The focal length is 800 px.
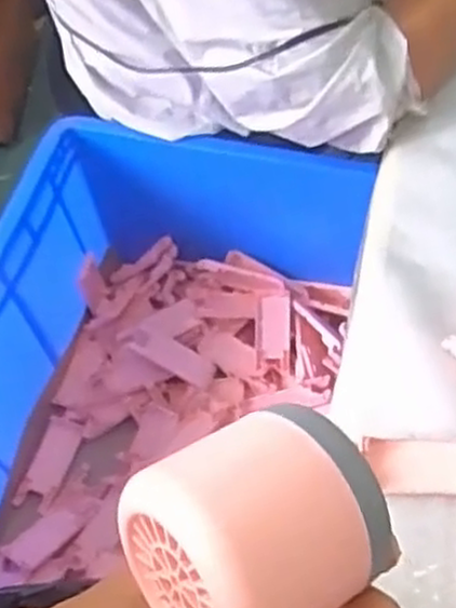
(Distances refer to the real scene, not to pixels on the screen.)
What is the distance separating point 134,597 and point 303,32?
1.654 feet

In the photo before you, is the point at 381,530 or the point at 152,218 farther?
the point at 152,218

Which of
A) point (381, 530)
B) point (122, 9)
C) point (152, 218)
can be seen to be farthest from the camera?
point (152, 218)

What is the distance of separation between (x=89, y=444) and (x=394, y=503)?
45.6 centimetres

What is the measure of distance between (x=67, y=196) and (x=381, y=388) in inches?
17.89

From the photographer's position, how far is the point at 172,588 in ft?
0.673

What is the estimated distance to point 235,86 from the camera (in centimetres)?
69.1

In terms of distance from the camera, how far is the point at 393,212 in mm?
654

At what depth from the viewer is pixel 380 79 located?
661 millimetres

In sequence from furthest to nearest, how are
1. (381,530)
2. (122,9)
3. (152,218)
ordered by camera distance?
1. (152,218)
2. (122,9)
3. (381,530)

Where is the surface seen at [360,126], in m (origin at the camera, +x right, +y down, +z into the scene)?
(0.113, -0.148, 0.691)

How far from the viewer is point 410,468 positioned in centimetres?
53.2

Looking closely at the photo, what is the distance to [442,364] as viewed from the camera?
0.572m

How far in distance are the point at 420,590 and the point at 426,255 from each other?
0.877ft

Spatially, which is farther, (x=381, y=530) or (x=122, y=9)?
(x=122, y=9)

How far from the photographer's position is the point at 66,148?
86.9 centimetres

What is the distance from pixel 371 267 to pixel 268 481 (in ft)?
1.476

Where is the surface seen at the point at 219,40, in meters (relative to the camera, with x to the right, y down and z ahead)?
(-0.004, -0.207, 0.673)

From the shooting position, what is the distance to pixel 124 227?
0.980 meters

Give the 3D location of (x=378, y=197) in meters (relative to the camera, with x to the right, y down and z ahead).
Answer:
(0.125, -0.087, 0.666)

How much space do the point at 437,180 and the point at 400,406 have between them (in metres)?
0.217

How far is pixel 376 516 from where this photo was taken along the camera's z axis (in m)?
0.218
